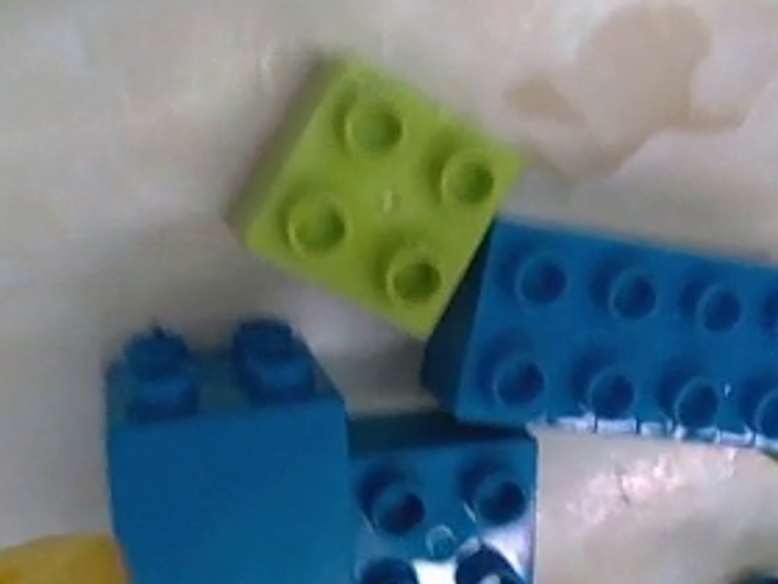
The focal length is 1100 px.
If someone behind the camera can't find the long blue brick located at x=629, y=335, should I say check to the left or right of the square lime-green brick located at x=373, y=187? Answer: right
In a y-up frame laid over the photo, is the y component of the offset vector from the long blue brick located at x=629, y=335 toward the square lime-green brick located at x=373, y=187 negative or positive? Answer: positive
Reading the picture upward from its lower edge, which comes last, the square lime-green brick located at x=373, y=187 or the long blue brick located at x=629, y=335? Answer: the square lime-green brick
